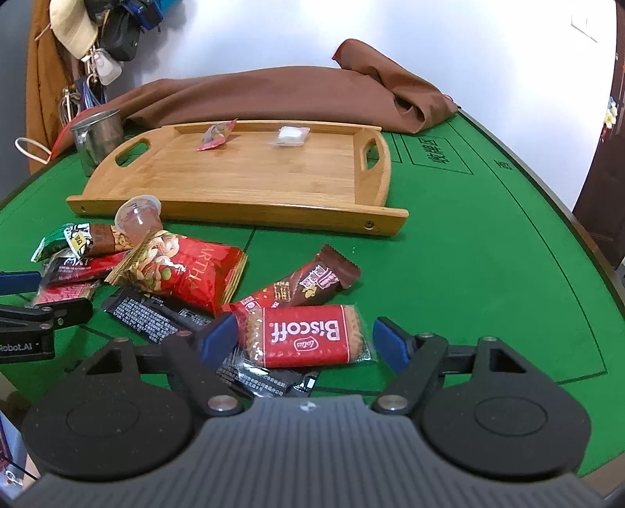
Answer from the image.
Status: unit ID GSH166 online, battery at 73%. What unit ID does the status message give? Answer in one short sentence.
The unit ID is GSH166.
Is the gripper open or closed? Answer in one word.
Open
Along the viewing direction, how far away is the tray at (250, 176) in centimeters? Just the number.
31.2
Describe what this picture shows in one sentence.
A gripper with two blue-tipped fingers faces a green table where packaged snacks lie in front of a wooden tray, with a brown cloth behind it.
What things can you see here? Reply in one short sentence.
I can see a wooden tray, a metal mug, a brown cloth, a small plastic cup, several wrapped snacks and a green table.
